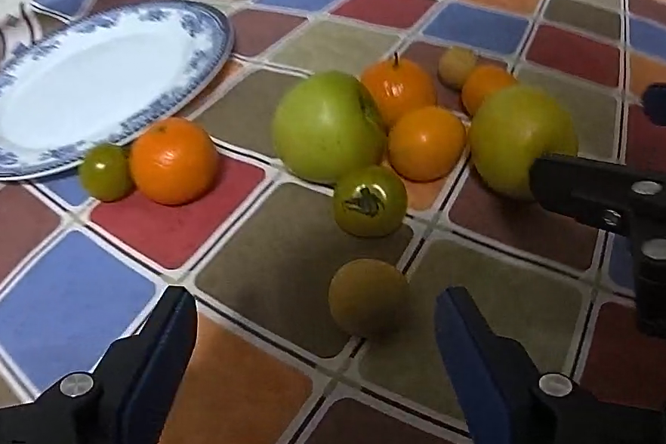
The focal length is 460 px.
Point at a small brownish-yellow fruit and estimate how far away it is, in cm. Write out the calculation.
Location: (368, 297)
Edges: (366, 339), (372, 259)
Apparent span = √((372 − 366)² + (339 − 259)²) = 80 px
Real span ≈ 2.8 cm
Distance from the camera = focal length × real span ÷ apparent span = 460 × 2.8 ÷ 80 = 16.1 cm
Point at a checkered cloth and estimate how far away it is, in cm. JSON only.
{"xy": [72, 304], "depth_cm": 17.8}
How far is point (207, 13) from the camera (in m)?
0.34
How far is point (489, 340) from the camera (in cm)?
8.7
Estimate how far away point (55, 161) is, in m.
0.23
